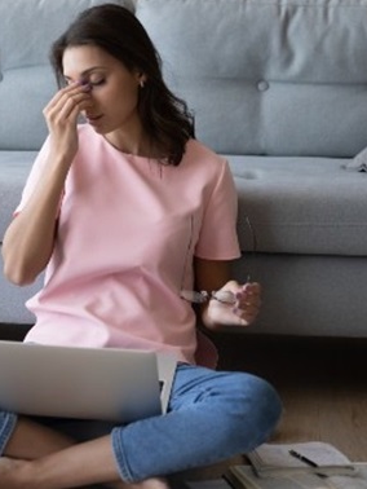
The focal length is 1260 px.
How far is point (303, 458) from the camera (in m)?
2.18
